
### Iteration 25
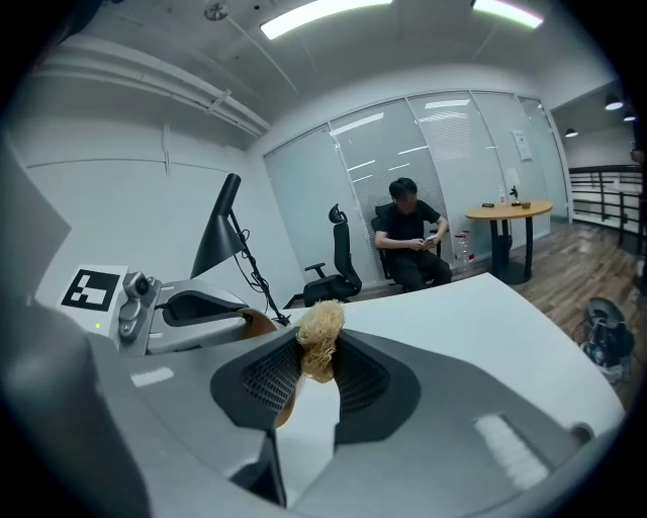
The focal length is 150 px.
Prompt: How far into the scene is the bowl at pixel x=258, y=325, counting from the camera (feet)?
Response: It's roughly 0.5 feet from the lens.

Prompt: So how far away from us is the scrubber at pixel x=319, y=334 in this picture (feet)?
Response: It's roughly 0.3 feet from the lens.


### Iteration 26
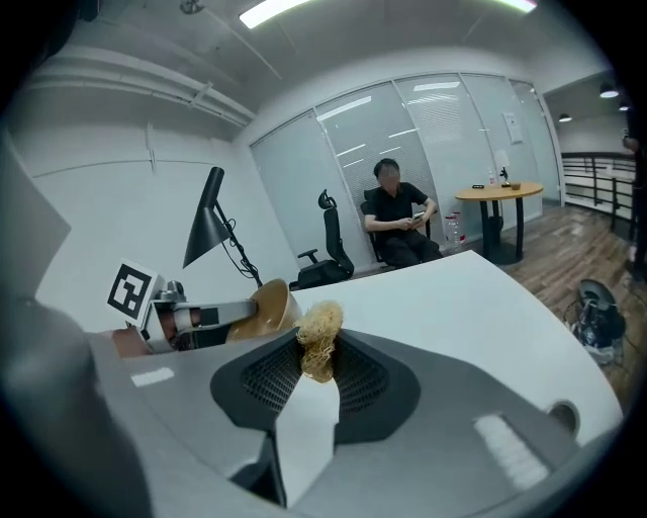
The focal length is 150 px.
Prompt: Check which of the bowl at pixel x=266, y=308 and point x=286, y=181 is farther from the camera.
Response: The farther one is point x=286, y=181.

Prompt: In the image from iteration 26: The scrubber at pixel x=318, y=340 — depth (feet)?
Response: About 0.3 feet from the camera.

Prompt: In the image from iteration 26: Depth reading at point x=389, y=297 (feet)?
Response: Close to 1.2 feet.


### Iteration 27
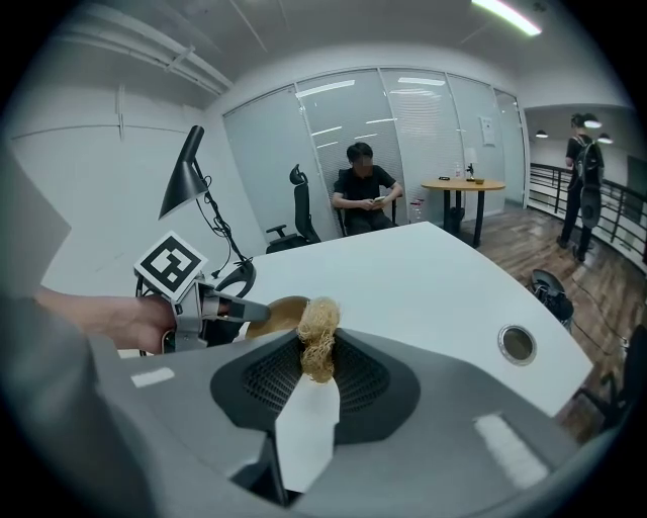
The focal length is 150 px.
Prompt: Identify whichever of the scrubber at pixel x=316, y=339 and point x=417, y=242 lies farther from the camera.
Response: The farther one is point x=417, y=242.

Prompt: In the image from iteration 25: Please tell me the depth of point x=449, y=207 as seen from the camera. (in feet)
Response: 4.8 feet.

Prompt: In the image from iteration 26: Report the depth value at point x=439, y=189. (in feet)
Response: Roughly 4.8 feet.

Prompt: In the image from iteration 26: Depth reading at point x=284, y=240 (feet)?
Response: 7.7 feet.

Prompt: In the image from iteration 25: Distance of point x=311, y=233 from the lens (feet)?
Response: 7.0 feet or so.

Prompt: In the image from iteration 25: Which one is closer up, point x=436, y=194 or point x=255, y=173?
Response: Point x=436, y=194 is closest.

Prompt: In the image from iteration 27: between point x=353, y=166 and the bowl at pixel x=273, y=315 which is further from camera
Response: I'd go with point x=353, y=166.

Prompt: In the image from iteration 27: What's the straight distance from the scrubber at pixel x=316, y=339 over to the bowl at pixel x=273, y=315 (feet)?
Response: It's about 0.6 feet.

